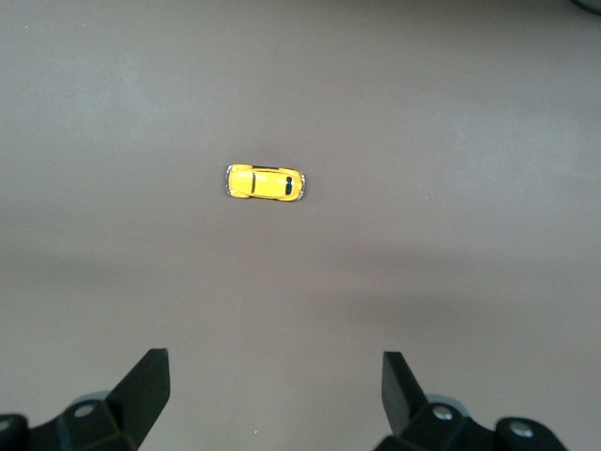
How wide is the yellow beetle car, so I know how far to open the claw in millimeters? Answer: 44 mm
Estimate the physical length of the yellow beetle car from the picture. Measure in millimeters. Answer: 111 mm
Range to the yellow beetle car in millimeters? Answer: 507 mm
